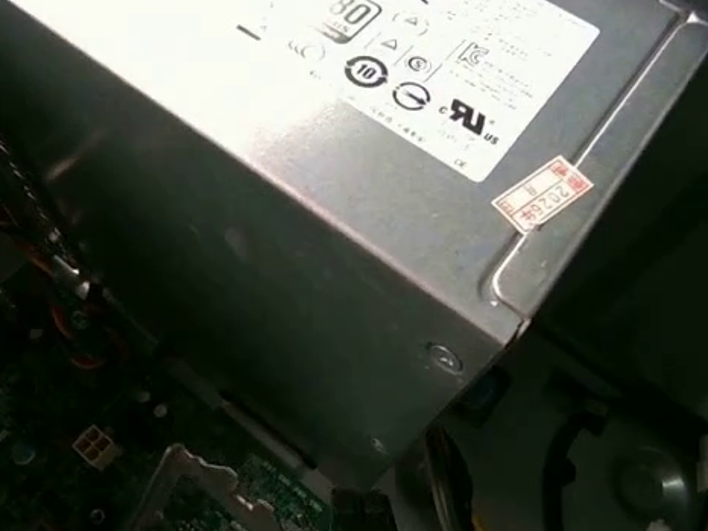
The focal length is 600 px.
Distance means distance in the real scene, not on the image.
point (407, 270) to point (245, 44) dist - 0.046 metres
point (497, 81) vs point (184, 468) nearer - point (497, 81)
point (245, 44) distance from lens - 0.095 metres
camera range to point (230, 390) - 0.210 metres
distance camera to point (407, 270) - 0.079 metres
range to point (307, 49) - 0.096 metres
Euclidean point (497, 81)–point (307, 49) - 0.030 metres
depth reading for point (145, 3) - 0.097 metres
